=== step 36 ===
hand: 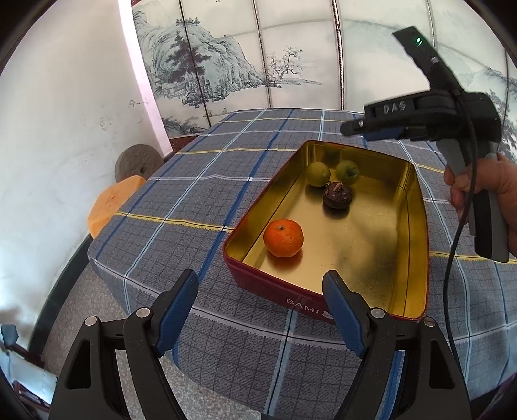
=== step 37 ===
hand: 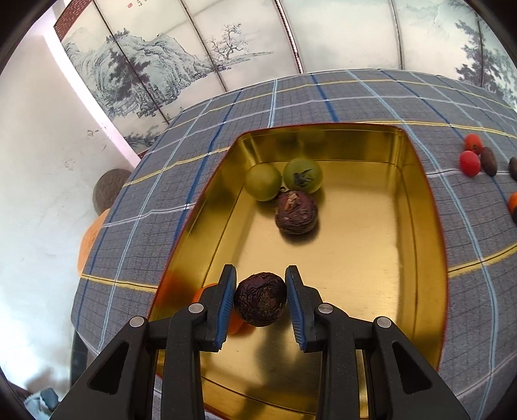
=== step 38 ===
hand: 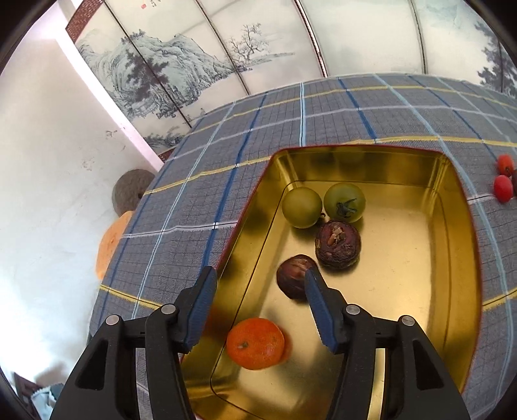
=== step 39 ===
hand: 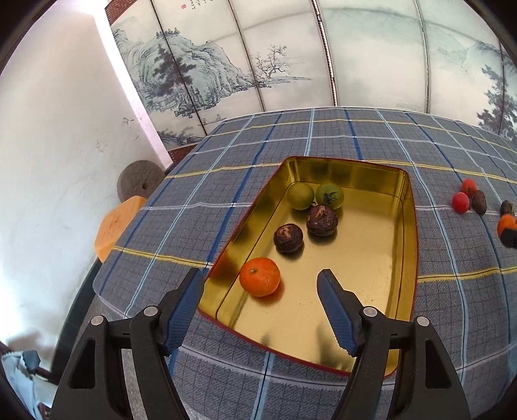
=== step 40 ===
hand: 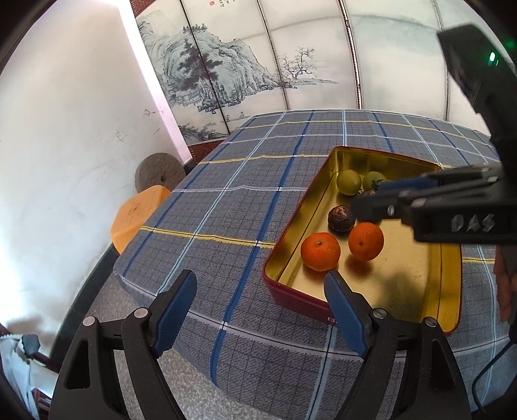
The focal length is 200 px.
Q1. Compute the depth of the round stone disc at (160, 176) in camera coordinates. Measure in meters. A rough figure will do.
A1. Roughly 1.46 m

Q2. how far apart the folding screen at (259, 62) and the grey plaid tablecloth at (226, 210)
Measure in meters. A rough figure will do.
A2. Roughly 1.14 m

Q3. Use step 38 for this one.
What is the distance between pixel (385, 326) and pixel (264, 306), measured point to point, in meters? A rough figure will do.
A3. Roughly 0.11 m

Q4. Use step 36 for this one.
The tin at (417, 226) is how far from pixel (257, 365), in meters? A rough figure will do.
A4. Roughly 0.21 m

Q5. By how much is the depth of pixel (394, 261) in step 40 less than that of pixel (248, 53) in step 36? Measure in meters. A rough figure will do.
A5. 0.72 m

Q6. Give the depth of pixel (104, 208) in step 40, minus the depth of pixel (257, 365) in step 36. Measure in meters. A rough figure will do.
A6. 1.01 m

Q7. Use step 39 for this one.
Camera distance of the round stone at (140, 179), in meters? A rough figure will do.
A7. Roughly 1.40 m

